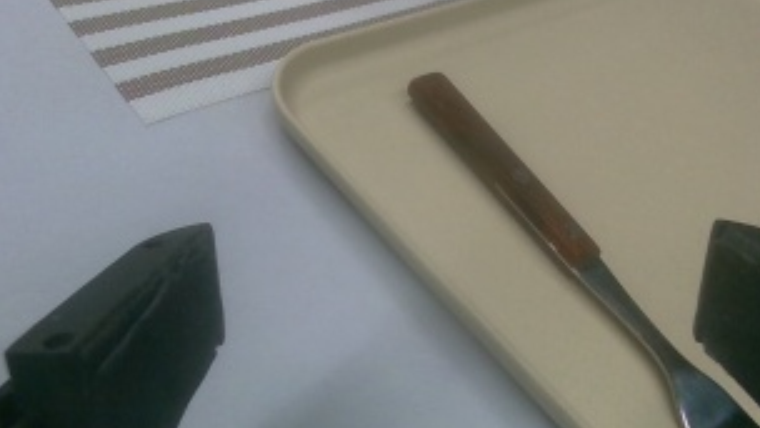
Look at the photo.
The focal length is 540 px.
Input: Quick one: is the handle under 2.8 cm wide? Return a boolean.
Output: true
